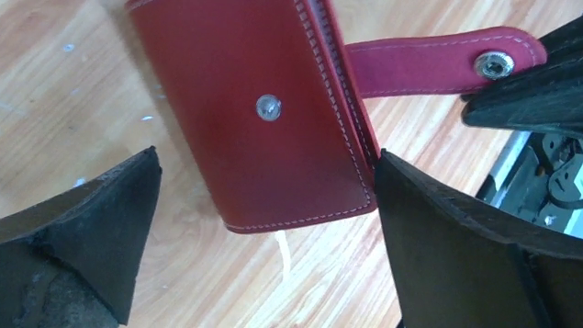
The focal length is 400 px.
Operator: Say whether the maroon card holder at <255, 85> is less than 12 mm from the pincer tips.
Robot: nope
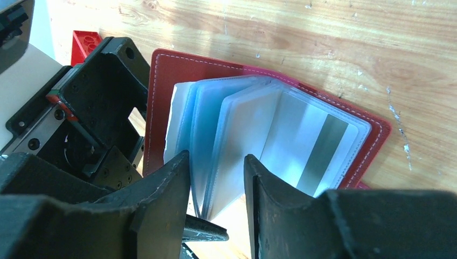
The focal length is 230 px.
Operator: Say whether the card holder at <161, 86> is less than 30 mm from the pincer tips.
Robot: nope
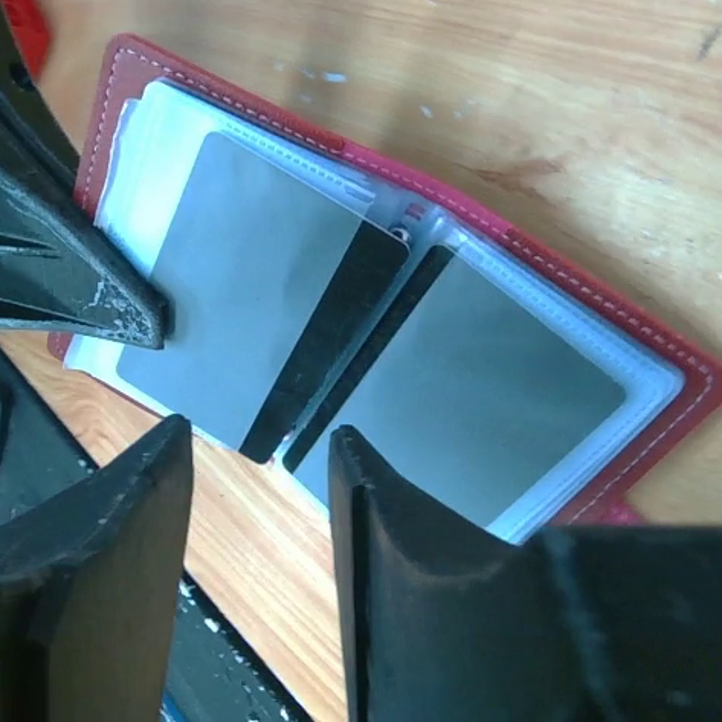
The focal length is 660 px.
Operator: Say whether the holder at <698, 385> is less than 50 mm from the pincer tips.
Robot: nope
